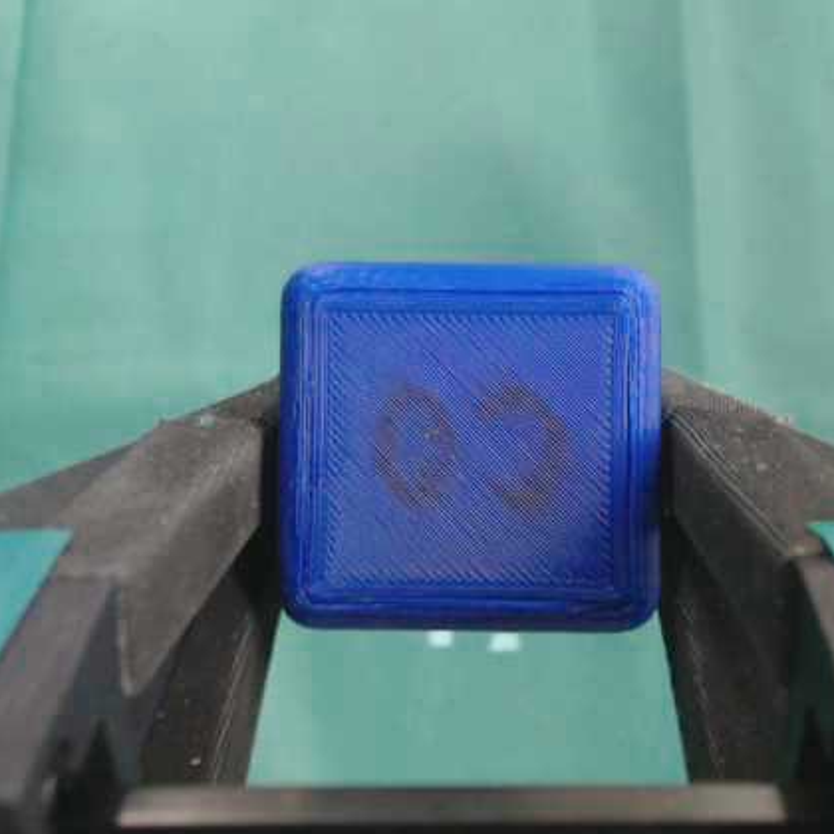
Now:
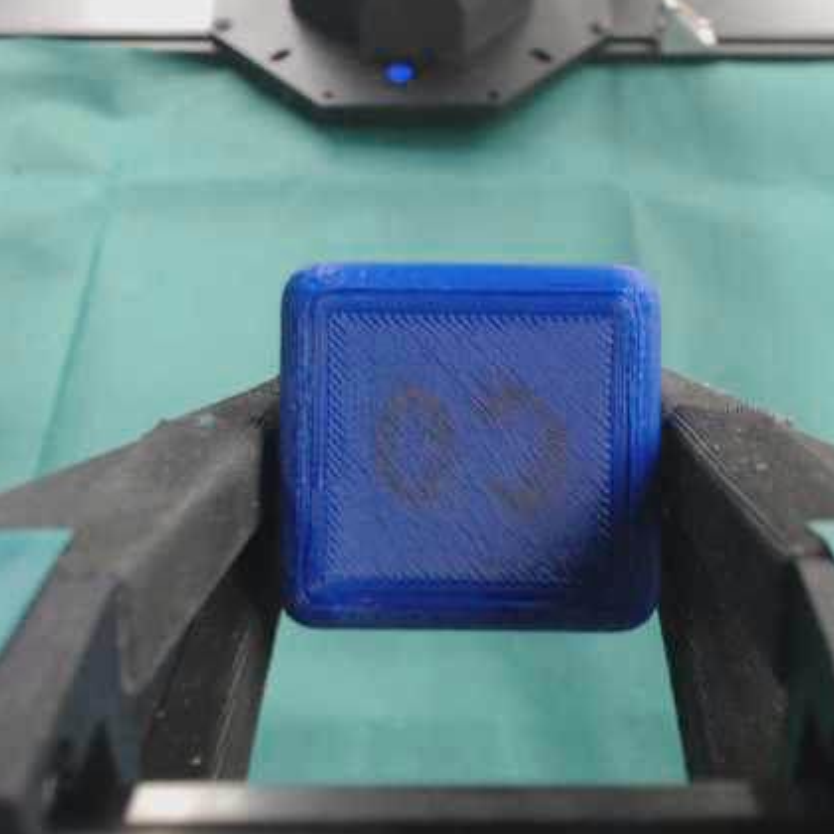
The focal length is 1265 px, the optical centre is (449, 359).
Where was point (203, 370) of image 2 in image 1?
[177, 4]
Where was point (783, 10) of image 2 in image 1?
out of view
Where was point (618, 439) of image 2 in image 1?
moved
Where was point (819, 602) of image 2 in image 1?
on the gripper
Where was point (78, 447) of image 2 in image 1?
[52, 101]
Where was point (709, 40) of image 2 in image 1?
out of view
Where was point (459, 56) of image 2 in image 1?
out of view
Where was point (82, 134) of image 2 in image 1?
out of view
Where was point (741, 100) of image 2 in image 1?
out of view
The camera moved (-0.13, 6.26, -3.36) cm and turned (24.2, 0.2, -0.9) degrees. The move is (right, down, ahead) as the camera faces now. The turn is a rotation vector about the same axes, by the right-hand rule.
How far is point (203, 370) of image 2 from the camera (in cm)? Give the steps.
In image 1: (177, 4)
Lens distortion: small
Without the rotation = (177, 4) rotated by (-24.2, -0.2, 0.9) degrees = (181, 544)
Shift in y = 544 - 370 = 174 px
Pixels from centre = 544 - 359 = 185 px
Depth = (focal length × move down - pixels from centre × move ahead) / shift = (1265 × 6.26 - 185 × (-3.36)) / 174 = (7918.9 - (-621.6)) / 174 = 8540.5 / 174 = 49.1 cm
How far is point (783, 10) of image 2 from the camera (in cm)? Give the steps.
In image 1: out of view, so can't triangulate
Depth by eye ≈ 65.0 cm
